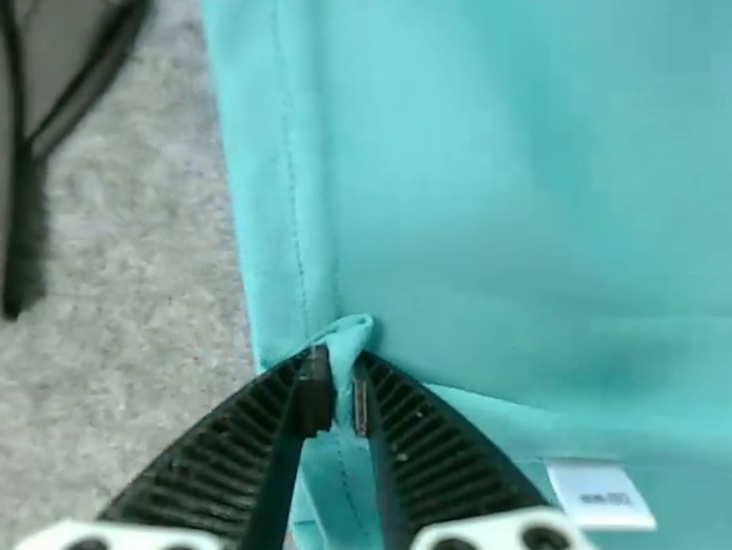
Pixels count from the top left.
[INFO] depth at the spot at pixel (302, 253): 11 centimetres
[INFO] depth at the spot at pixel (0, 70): 10 centimetres
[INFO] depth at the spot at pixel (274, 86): 11 centimetres
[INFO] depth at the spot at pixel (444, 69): 11 centimetres
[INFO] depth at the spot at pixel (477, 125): 11 centimetres
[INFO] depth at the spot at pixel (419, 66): 11 centimetres
